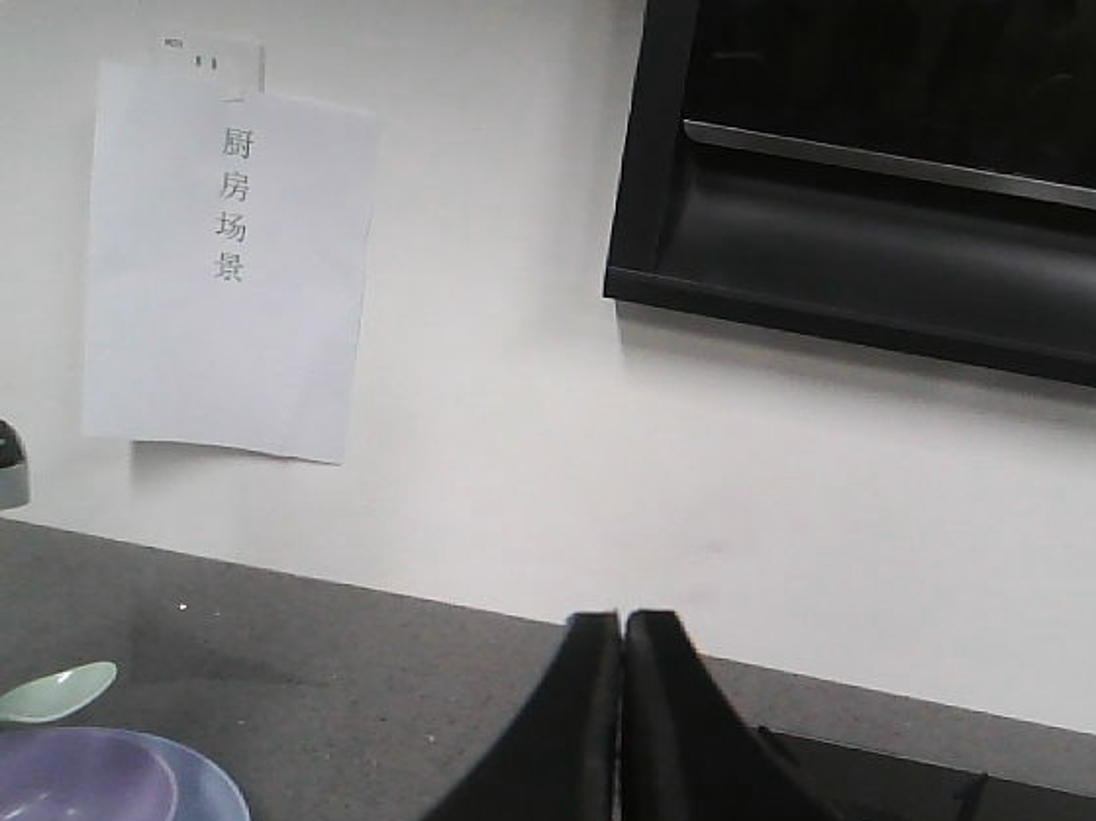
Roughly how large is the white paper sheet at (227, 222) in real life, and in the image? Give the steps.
Actual span ≈ 27.9 cm
Endpoints: (205, 441), (240, 98)
Span in pixels = √((240 - 205)² + (441 - 98)²) = 345 px
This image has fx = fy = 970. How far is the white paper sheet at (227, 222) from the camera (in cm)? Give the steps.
Distance = focal length · actual span / span in pixels = 970 · 27.9 / 345 = 78.4 cm
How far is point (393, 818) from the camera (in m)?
0.589
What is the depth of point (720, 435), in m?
0.802
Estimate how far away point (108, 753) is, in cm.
55.2
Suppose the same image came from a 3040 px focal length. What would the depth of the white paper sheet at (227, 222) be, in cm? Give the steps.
Distance = focal length · actual span / span in pixels = 3040 · 27.9 / 345 = 245.8 cm
